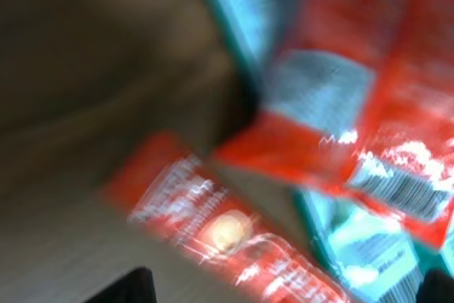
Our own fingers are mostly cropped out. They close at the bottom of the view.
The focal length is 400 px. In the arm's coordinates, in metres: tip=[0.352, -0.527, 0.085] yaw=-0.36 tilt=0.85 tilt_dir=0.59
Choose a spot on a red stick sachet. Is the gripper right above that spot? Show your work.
Red stick sachet: at (245, 253)
Spot straight below the gripper: (170, 263)
Offset right in the picture ≈ 0.027 m
Offset up in the picture ≈ 0.004 m
Picture right, in the arm's axes = (cos(yaw), sin(yaw)) = (cos(-0.36), sin(-0.36)) = (0.936, -0.352)
Picture up, in the arm's axes = (-sin(yaw), cos(yaw)) = (0.352, 0.936)
Move = offset right × picture right + offset up × picture up = 0.027 × (0.936, -0.352) + 0.004 × (0.352, 0.936) = (0.027, -0.006) m
New position = tip + move = (0.352, -0.527) + (0.027, -0.006) = (0.379, -0.533) m
Distance to move = √(0.027² + (-0.006)²) = 0.028 m
Lined up (within 0.02 m)? 0.028 ≥ 0.02, so no
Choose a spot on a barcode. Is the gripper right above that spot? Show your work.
Barcode: at (400, 188)
Spot straight below the gripper: (170, 263)
Offset right in the picture ≈ 0.075 m
Offset up in the picture ≈ 0.031 m
Picture right, in the arm's axes = (cos(yaw), sin(yaw)) = (cos(-0.36), sin(-0.36)) = (0.936, -0.352)
Picture up, in the arm's axes = (-sin(yaw), cos(yaw)) = (0.352, 0.936)
Move = offset right × picture right + offset up × picture up = 0.075 × (0.936, -0.352) + 0.031 × (0.352, 0.936) = (0.081, 0.003) m
New position = tip + move = (0.352, -0.527) + (0.081, 0.003) = (0.433, -0.524) m
Distance to move = √(0.081² + 0.003²) = 0.081 m
Lined up (within 0.02 m)? 0.081 ≥ 0.02, so no
